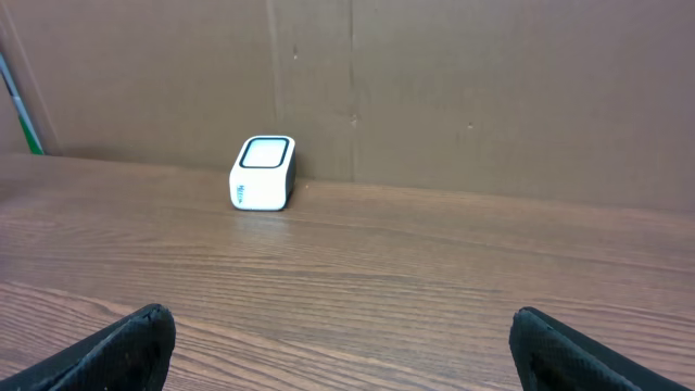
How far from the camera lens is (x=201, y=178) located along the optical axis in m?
0.69

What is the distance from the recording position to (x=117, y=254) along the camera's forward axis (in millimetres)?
456

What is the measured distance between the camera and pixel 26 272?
0.42 m

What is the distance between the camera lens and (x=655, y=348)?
0.31 meters

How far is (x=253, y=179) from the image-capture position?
1.770ft

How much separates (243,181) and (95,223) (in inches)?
9.25

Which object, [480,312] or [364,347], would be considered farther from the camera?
[480,312]

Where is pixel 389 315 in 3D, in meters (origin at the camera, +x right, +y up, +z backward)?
(0.045, -0.120, -0.349)

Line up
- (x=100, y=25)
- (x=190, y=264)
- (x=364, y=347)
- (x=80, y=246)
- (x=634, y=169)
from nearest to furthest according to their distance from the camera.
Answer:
(x=364, y=347), (x=190, y=264), (x=80, y=246), (x=634, y=169), (x=100, y=25)

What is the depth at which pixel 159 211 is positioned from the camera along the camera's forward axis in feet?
1.86

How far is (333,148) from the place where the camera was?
0.65m

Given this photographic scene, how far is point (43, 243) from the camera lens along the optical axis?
19.07 inches

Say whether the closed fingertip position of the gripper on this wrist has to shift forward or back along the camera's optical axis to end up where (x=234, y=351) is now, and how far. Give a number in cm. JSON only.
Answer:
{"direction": "forward", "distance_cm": 21.9}

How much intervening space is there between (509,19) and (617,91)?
0.18m

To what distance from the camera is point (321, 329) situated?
0.34 metres

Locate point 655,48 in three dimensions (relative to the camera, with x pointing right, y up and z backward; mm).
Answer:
(408, 191, -459)

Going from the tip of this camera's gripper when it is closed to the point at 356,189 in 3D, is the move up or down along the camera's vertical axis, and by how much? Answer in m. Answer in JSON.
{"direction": "up", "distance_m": 0.043}

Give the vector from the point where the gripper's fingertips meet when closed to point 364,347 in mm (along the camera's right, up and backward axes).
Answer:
(18, -102, -221)

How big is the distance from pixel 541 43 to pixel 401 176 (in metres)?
0.29

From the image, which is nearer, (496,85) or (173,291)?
(173,291)

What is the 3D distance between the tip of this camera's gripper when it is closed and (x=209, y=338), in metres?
0.28

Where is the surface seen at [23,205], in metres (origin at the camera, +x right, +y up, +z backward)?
(-0.547, -0.020, -0.595)

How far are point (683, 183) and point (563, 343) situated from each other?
63.0cm

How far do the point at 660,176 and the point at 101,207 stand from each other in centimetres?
87.4

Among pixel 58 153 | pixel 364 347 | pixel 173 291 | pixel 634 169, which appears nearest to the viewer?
pixel 364 347

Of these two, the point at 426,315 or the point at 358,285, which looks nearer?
the point at 426,315

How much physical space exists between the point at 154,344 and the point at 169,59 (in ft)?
2.35
